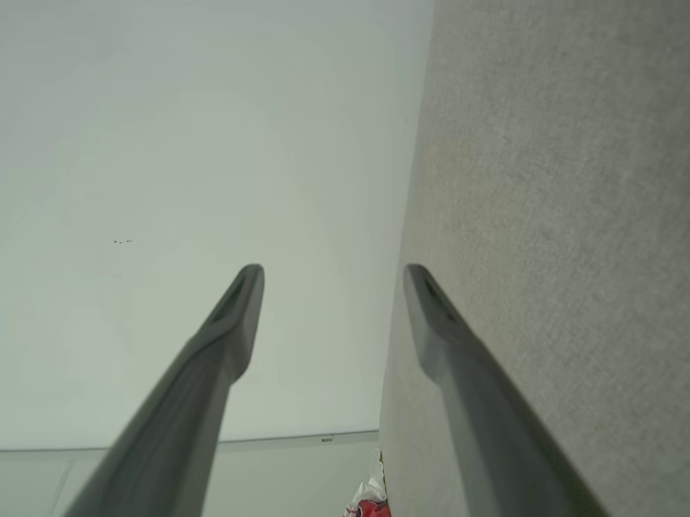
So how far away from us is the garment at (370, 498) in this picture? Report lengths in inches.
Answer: 24.9 inches
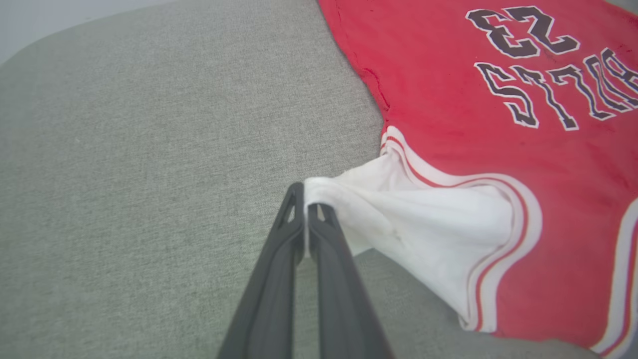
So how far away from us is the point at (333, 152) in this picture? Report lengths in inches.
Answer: 6.6 inches
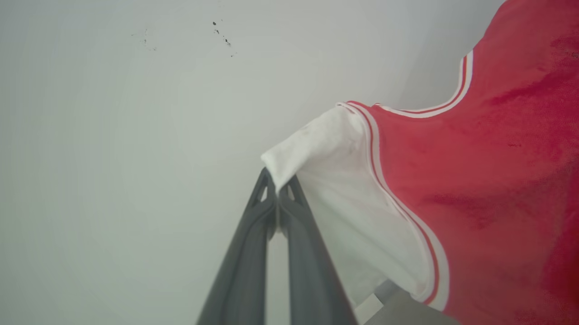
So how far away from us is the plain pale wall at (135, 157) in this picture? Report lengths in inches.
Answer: 13.2 inches
